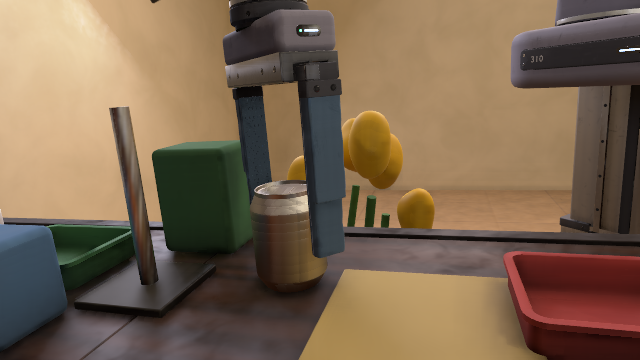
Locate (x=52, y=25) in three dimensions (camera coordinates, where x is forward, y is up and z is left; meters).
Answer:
(2.161, 0.804, 1.391)

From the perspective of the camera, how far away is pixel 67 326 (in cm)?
33.7

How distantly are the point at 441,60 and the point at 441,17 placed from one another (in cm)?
35.6

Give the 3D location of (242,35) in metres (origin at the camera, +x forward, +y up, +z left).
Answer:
(0.333, 0.116, 0.062)

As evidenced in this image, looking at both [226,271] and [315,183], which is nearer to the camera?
[315,183]

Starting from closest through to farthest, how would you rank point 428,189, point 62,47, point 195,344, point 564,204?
point 195,344
point 62,47
point 564,204
point 428,189

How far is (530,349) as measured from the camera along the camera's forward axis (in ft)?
0.85

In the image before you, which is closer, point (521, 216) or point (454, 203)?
point (521, 216)

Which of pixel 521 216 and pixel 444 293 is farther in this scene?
pixel 521 216

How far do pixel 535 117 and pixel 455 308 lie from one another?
3.73 m

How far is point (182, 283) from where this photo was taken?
1.250 ft

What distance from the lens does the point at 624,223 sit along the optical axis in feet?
2.28

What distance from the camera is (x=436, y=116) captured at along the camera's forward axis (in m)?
3.77

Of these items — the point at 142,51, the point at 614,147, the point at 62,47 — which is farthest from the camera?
the point at 142,51

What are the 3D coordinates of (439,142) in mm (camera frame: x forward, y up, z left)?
(3812, 344, -1097)

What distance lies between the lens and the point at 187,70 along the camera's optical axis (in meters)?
3.30

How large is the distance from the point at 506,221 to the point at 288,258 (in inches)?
116.20

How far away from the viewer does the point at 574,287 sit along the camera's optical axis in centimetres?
33.0

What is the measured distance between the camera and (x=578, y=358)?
247mm

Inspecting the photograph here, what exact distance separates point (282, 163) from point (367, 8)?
168.9 centimetres

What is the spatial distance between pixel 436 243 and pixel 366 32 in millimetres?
3613

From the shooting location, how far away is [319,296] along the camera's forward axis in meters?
0.35

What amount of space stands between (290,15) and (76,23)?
2537mm
